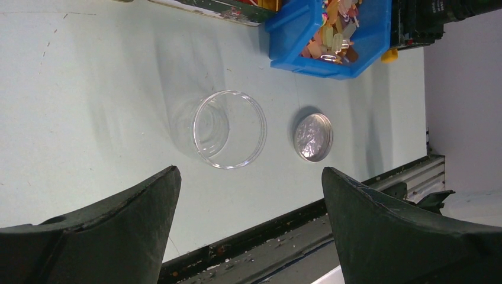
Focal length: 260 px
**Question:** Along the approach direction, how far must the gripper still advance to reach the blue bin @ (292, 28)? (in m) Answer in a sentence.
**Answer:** The gripper's remaining advance to be level with the blue bin @ (292, 28) is 0.251 m.

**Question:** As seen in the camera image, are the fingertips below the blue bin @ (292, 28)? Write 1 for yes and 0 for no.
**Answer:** 1.

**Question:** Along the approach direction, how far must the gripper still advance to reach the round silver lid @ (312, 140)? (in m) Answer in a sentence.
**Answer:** The gripper's remaining advance to be level with the round silver lid @ (312, 140) is 0.210 m.

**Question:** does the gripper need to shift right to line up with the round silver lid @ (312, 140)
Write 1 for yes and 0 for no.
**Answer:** 1

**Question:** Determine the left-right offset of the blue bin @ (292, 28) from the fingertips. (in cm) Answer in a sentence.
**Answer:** In the left-right direction, the blue bin @ (292, 28) is displaced from the claw by 5.6 cm to the right.

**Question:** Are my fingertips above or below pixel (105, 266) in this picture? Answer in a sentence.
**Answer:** The fingertips appear above pixel (105, 266) in the picture.

